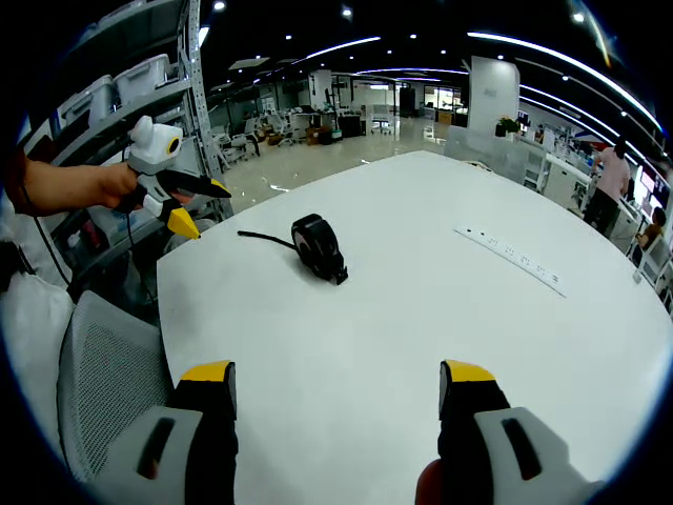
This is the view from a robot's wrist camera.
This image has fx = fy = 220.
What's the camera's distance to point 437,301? 30.0 centimeters
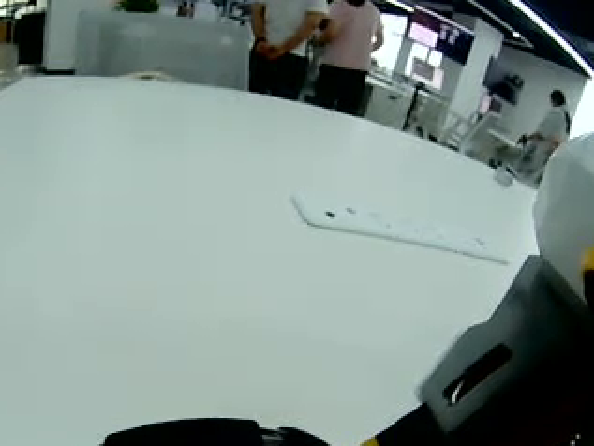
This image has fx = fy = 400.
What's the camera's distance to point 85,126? 43.6 centimeters
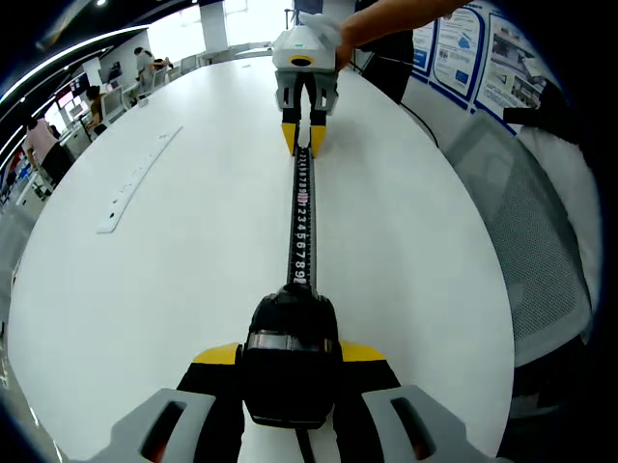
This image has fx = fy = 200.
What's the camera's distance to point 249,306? 17.1 centimeters
